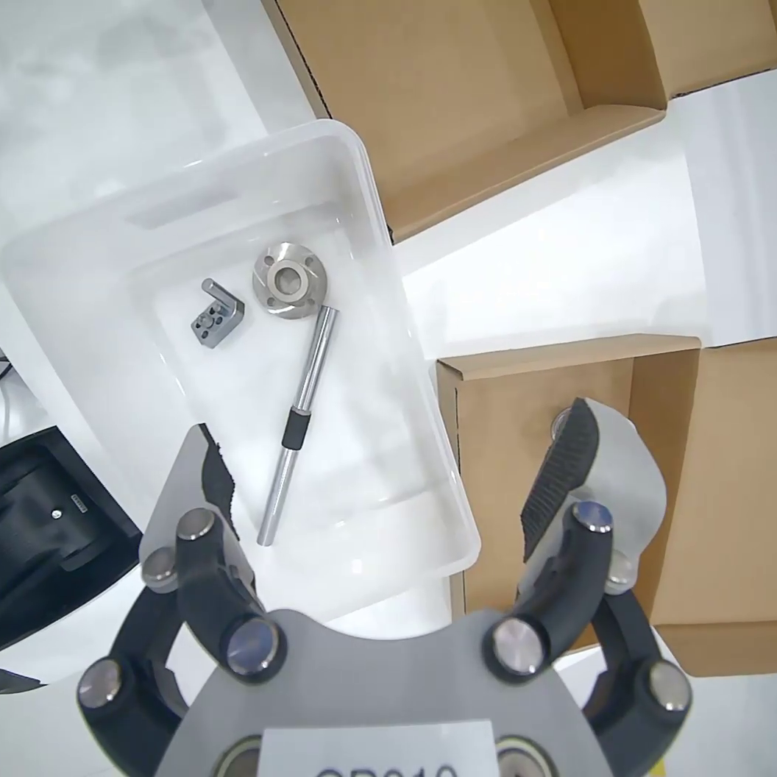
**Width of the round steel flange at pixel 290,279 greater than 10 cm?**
No.

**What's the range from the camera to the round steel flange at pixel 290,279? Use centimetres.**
27.9

